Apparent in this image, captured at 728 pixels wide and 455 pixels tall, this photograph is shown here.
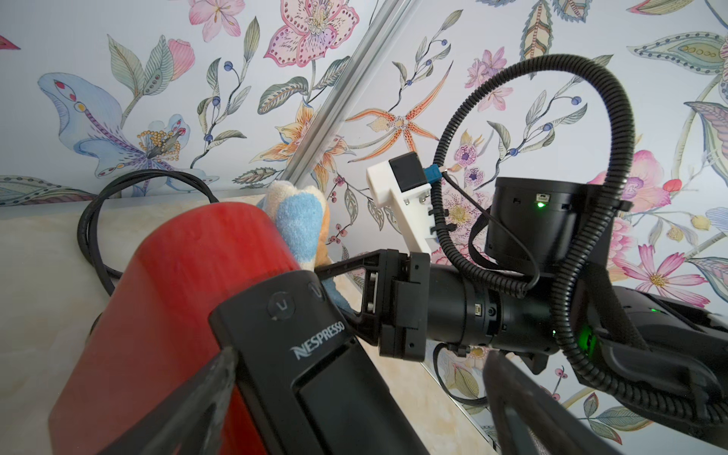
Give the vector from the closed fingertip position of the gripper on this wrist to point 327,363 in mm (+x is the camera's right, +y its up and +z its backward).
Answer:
(-14, -4, -9)

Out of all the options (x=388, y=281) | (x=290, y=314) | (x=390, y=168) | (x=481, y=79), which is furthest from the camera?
(x=481, y=79)

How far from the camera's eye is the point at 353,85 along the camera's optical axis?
0.509 meters

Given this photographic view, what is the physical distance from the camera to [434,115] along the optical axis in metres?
0.479

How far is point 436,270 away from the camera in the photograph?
198 millimetres

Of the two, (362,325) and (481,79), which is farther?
(481,79)

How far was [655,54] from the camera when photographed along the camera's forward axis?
352 mm

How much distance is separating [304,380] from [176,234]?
86 mm

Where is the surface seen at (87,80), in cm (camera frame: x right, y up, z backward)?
(-25.8, 12.5, -23.9)

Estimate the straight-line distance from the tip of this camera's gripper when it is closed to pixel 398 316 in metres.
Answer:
0.074

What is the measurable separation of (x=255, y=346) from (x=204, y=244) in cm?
5.3

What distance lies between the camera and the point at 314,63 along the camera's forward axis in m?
0.436

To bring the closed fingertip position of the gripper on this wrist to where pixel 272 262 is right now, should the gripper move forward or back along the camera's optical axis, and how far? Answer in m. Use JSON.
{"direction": "forward", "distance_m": 0.034}

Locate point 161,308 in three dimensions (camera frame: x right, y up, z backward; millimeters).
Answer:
(-85, -35, -109)

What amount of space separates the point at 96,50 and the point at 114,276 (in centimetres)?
19.9

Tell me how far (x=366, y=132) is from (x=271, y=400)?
506mm

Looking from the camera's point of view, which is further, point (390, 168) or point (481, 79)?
point (481, 79)

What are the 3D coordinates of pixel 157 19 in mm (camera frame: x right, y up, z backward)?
(-197, 184, -246)

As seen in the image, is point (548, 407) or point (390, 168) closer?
point (548, 407)

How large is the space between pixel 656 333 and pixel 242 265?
0.809 ft

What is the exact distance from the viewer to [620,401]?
0.520ft

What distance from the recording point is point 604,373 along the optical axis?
0.523 ft

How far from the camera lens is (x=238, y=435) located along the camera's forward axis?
0.090m

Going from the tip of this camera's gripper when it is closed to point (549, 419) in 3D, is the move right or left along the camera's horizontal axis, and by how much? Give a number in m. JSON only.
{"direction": "right", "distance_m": 0.049}

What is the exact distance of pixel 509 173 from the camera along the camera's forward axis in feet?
1.455

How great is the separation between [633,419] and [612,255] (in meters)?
0.264

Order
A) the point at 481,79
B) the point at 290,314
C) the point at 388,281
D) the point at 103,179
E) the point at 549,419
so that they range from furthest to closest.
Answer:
the point at 481,79 → the point at 103,179 → the point at 388,281 → the point at 290,314 → the point at 549,419
